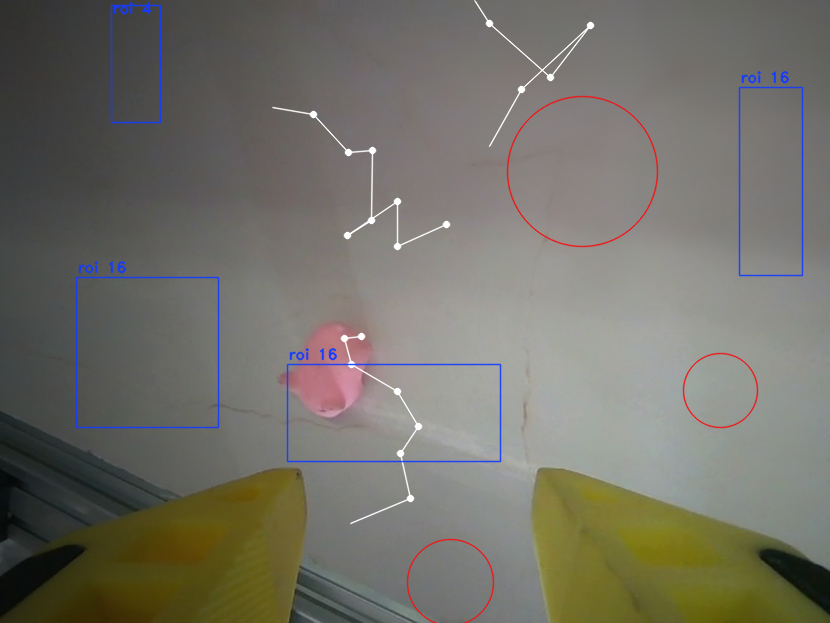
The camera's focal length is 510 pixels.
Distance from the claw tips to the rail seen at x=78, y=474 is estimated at 33 cm.
